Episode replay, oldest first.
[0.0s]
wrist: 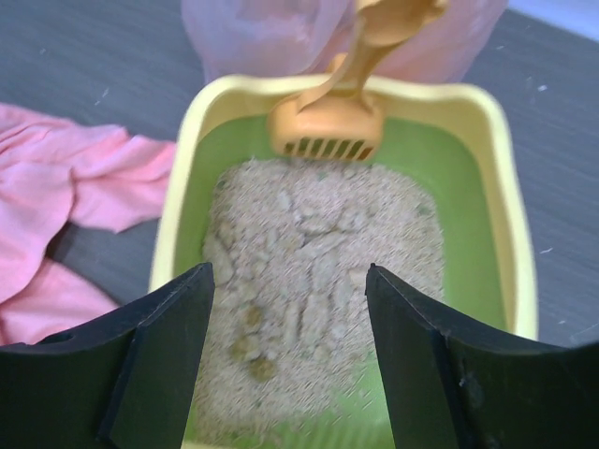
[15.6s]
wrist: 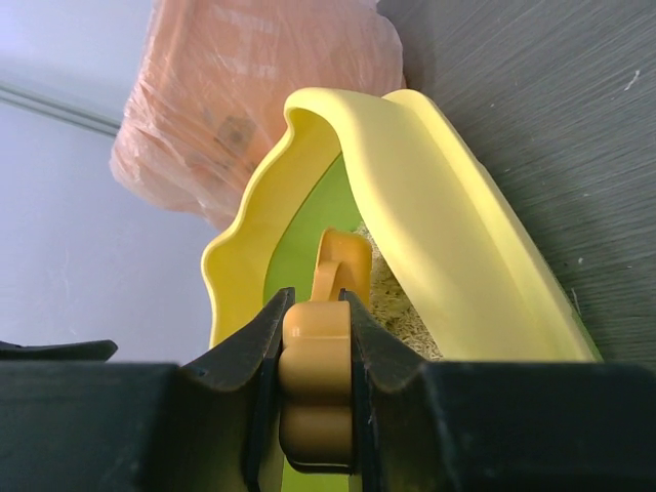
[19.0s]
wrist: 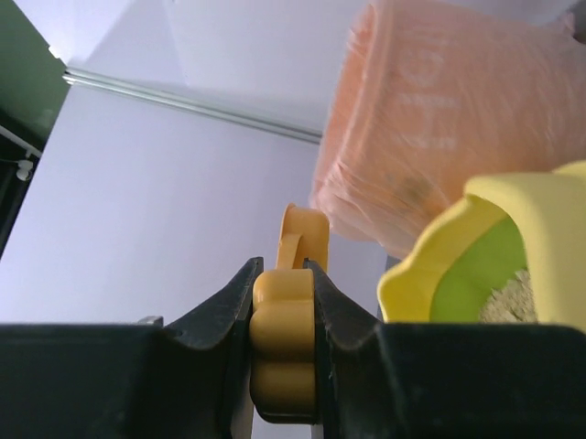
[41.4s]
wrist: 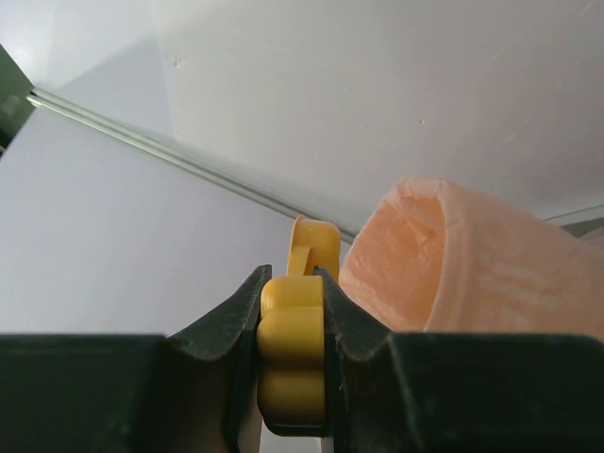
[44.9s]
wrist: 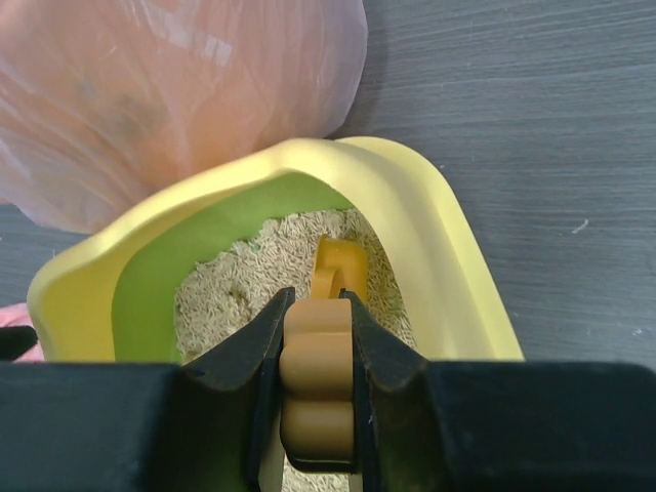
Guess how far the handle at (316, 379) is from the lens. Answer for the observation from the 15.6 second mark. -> The handle at (316, 379) sits about 3.9 inches away.
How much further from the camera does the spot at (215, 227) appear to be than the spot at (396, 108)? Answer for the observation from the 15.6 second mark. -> The spot at (215, 227) is 5.7 inches farther back.
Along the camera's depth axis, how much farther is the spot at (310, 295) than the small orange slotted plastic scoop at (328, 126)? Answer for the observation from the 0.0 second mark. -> Just about 2.4 inches.
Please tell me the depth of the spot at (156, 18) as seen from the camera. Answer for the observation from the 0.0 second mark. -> Around 18.8 inches.
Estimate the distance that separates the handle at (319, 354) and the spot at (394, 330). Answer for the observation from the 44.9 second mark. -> About 7.7 inches.
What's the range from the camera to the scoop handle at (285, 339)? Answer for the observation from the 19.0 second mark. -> Somewhere near 3.8 inches.
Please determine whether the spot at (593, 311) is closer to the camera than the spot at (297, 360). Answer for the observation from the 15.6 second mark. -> No
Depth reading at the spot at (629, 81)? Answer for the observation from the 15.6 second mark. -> The depth is 9.4 inches.
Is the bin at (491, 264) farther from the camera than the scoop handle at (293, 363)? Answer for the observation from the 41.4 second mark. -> Yes
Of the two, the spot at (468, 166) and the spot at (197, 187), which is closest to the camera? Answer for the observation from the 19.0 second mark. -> Looks like the spot at (468, 166).
